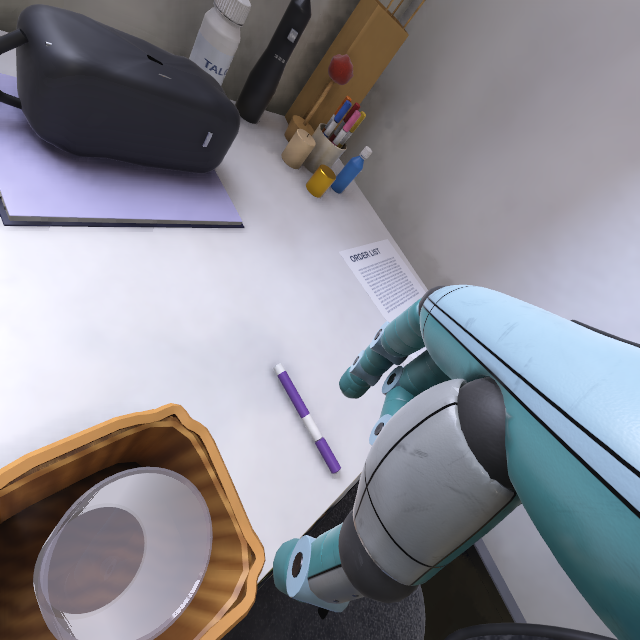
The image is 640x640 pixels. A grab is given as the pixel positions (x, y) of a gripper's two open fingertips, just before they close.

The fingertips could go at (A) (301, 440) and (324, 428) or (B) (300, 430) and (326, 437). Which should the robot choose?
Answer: A

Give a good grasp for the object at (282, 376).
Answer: [[293, 423], [312, 411]]

